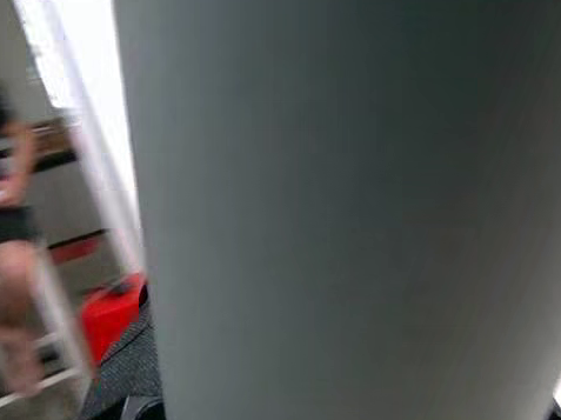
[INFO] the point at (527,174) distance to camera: 4 centimeters
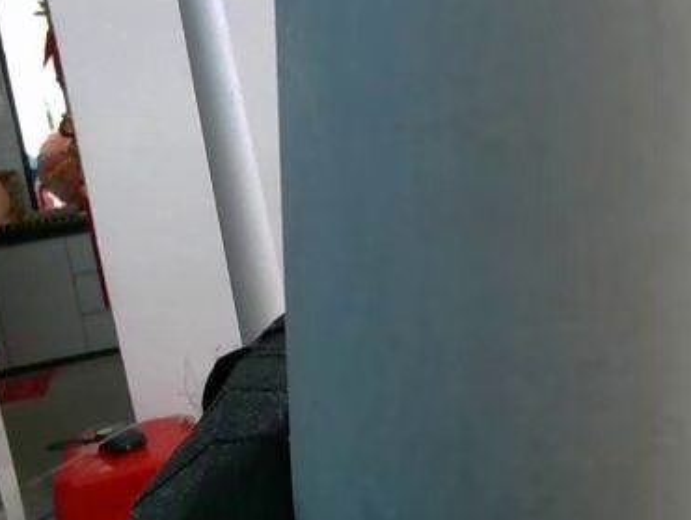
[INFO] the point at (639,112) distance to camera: 5 centimeters
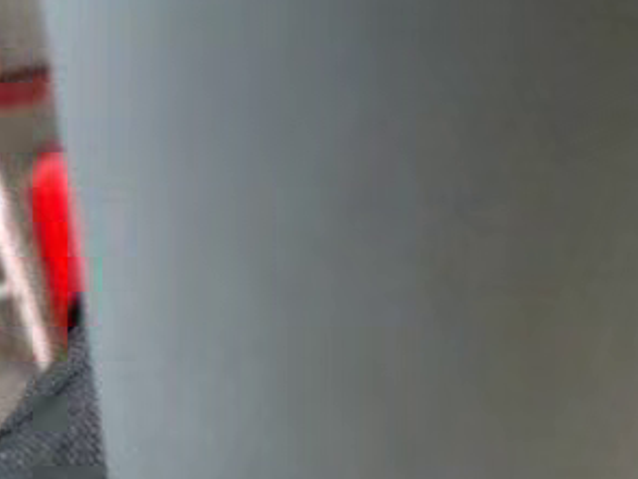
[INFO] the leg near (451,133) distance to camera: 4 centimeters
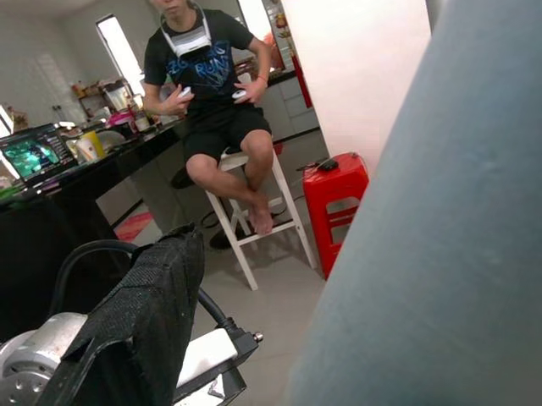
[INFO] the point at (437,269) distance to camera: 9 centimeters
